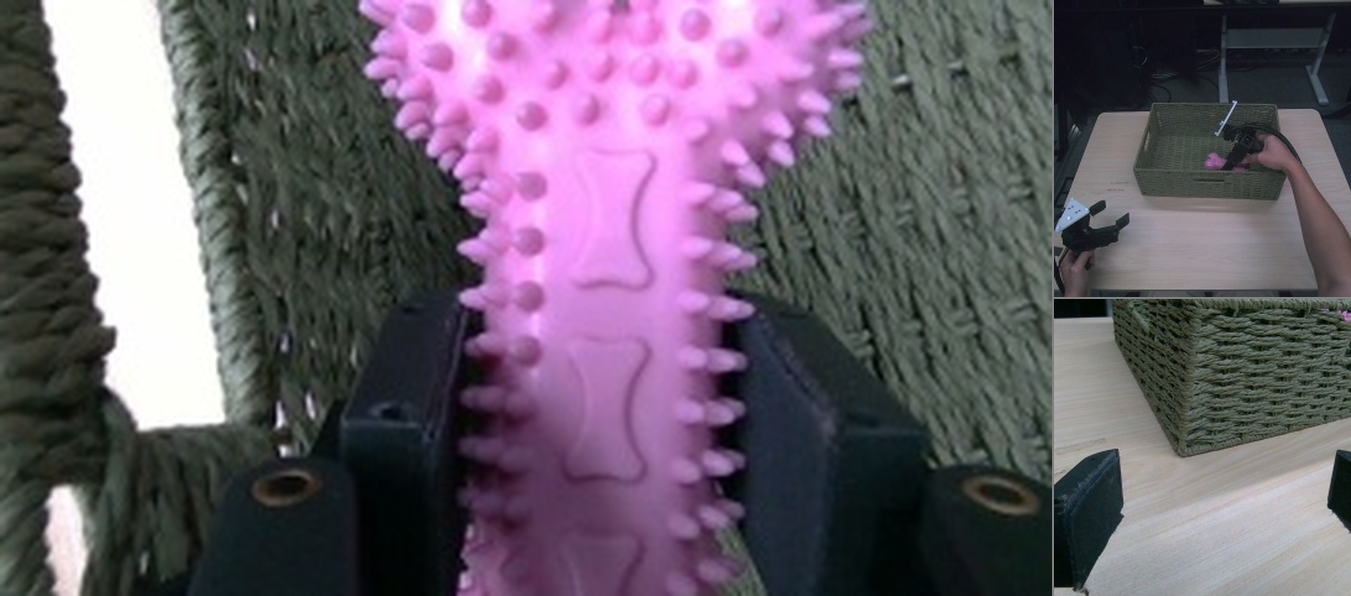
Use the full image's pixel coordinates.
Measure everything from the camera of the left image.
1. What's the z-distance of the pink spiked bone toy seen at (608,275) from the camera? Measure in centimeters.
7.8 cm
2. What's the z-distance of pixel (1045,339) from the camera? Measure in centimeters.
15.7 cm
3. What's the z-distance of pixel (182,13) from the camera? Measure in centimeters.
12.0 cm
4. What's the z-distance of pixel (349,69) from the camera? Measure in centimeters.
18.7 cm
